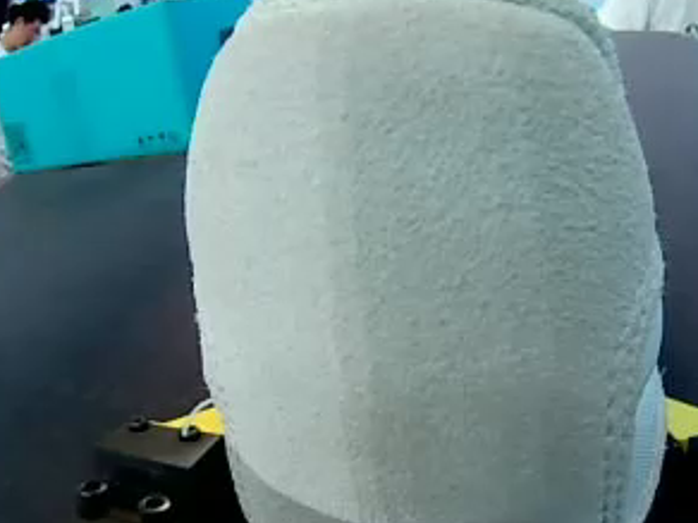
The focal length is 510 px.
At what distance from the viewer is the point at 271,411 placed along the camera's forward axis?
5.7 cm

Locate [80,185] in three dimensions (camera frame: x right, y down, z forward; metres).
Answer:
(-0.254, -0.062, 0.421)

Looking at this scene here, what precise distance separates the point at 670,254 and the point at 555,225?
0.630ft

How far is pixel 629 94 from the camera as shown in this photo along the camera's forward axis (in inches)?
16.46

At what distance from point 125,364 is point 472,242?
0.191 m

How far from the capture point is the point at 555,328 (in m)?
0.047

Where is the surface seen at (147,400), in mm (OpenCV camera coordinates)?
(-78, 53, 176)

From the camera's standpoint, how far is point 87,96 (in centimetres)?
43.5

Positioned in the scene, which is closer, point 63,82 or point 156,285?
point 156,285

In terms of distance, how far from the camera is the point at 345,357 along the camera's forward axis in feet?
0.167

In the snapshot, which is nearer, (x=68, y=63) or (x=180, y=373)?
(x=180, y=373)

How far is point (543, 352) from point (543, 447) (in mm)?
11

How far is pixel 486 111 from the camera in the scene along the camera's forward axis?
4.5 cm

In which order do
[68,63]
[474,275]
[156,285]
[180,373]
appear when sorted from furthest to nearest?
1. [68,63]
2. [156,285]
3. [180,373]
4. [474,275]

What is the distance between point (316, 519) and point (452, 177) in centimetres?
4.3

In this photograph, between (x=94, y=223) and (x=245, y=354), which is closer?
(x=245, y=354)

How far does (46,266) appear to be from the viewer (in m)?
0.288

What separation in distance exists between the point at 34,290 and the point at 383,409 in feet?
0.949

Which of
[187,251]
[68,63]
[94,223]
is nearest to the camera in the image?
[187,251]

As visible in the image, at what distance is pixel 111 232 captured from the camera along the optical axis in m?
0.316

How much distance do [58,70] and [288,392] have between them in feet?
1.682

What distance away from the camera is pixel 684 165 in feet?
0.871

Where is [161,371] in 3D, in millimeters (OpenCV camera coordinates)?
(-76, 44, 190)
